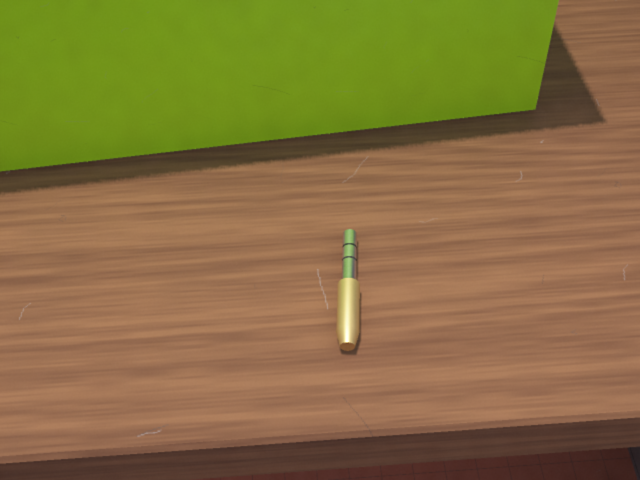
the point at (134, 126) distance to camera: 46.3 cm
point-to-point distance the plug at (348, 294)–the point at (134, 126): 13.6 cm
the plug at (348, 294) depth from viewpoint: 41.1 cm
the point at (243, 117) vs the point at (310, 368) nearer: The point at (310, 368)
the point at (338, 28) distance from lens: 43.9 cm
